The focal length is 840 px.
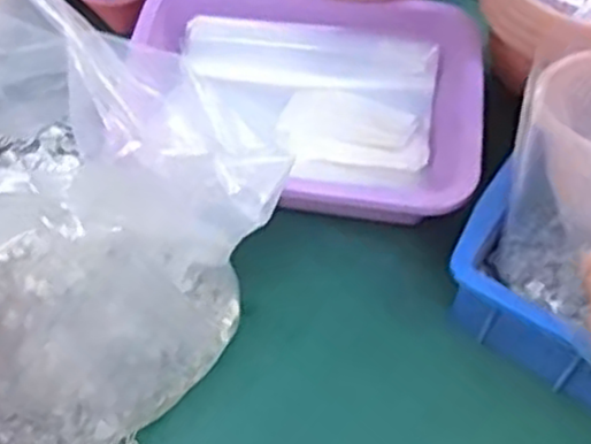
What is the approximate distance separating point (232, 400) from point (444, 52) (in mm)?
318

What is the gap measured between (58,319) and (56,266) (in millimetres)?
34

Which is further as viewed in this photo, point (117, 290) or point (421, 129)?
point (421, 129)

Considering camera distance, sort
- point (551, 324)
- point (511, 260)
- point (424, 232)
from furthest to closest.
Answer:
point (424, 232), point (511, 260), point (551, 324)

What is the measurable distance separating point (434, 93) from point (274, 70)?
5.10 inches

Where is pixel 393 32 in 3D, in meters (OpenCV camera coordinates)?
(0.078, -0.153, 0.689)

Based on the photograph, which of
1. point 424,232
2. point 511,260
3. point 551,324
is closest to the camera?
point 551,324

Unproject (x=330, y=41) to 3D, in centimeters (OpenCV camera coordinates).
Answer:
(2.9, -14.9, 69.6)

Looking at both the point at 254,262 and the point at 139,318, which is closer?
the point at 139,318

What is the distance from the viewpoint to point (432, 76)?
0.69m

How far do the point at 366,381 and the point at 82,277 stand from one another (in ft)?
0.69

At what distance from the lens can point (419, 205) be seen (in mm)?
586

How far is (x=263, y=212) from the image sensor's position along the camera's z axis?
484mm

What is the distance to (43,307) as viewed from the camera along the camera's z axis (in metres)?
0.53

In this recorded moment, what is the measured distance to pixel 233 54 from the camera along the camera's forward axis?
697 mm

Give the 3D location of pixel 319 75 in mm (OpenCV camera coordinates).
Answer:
(19, -122, 701)

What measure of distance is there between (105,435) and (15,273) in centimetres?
11.7

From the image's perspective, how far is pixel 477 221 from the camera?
566 mm

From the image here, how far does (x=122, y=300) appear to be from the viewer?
0.54 m

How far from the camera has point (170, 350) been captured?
1.782 ft

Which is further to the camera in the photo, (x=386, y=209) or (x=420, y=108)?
(x=420, y=108)

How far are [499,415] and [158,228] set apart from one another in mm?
253

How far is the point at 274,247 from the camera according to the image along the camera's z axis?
0.65 metres
